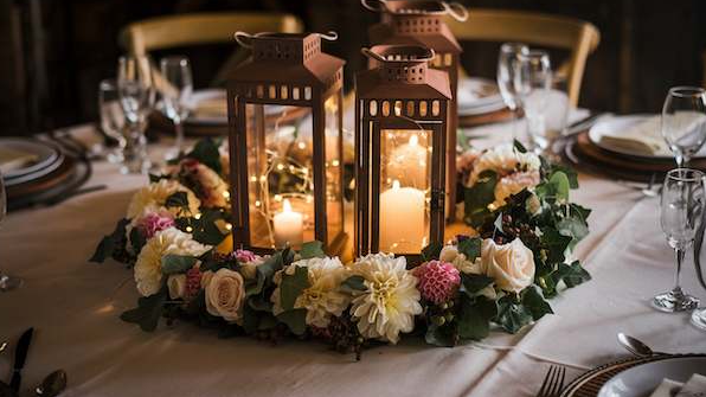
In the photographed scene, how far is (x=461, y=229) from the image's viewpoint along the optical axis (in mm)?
1707

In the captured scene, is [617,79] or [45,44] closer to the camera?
[617,79]

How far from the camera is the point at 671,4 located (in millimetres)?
3316

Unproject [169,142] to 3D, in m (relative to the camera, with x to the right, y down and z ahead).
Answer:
(-0.42, -0.13, 2.29)

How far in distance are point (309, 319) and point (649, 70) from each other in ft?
8.07

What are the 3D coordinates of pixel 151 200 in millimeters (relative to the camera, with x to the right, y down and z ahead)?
(-335, 4, 1660)

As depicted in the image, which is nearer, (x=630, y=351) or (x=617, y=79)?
(x=630, y=351)

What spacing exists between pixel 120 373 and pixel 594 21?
8.70 feet

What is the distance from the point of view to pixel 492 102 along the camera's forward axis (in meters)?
2.35

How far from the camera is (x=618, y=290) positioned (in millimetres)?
1478

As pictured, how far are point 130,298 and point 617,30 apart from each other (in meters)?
2.43

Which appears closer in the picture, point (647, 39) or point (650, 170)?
point (650, 170)

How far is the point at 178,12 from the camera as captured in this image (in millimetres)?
4294

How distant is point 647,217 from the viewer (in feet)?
5.82

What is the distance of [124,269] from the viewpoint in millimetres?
1580

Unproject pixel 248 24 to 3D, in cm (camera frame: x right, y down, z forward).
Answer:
(-33, -54, 311)

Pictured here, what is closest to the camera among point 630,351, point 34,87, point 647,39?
point 630,351

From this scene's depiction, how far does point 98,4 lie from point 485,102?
98.6 inches

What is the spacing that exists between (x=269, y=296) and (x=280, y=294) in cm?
4

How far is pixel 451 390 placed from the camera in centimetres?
121

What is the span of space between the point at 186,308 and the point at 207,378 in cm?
16

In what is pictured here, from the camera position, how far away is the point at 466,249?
1.37 m

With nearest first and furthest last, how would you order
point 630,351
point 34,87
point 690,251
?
point 630,351 → point 690,251 → point 34,87
